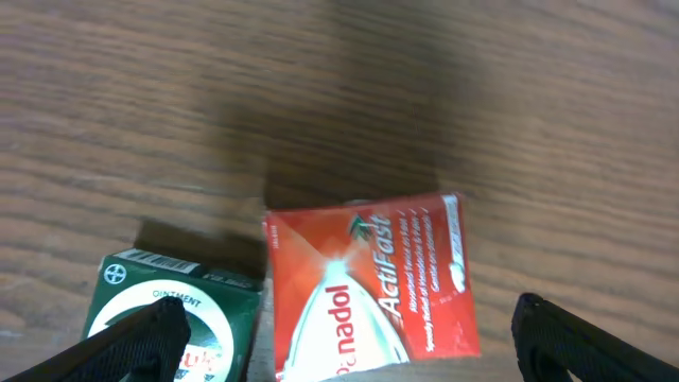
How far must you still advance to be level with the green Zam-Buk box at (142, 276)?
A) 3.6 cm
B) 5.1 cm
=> A) 3.6 cm
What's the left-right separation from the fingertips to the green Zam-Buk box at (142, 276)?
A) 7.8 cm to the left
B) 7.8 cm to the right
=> A) 7.8 cm to the left
